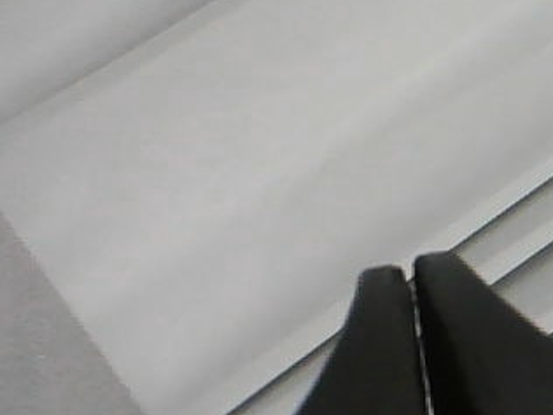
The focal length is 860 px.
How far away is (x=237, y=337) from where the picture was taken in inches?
26.27

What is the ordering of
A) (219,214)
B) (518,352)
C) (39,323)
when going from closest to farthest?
1. (518,352)
2. (39,323)
3. (219,214)

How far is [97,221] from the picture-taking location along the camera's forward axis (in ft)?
2.08

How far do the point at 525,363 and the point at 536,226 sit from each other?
1.973ft

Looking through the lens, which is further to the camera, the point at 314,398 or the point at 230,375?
the point at 230,375

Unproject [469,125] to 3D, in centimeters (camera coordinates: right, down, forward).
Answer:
(14.7, -6.2, 64.7)

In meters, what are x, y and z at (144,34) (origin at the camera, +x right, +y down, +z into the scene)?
(-0.092, -0.121, 0.605)

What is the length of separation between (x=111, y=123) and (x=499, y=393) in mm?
562

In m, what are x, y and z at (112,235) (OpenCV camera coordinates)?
(-0.117, 0.020, 0.637)

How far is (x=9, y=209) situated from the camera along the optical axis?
0.62 meters

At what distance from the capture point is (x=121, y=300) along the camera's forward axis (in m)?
0.65

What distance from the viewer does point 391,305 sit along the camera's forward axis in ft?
0.34

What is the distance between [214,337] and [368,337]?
1.901 ft

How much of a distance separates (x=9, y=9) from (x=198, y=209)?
19.0 centimetres

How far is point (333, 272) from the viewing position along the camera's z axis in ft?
2.18

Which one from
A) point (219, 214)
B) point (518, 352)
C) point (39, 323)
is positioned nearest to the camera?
point (518, 352)

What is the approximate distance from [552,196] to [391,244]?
0.13 meters

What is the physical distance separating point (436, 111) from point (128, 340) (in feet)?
0.94

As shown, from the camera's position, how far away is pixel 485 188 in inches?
25.89

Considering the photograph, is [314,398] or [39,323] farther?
[39,323]

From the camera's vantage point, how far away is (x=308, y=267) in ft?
2.17

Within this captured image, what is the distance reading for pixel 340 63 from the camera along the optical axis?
621 mm
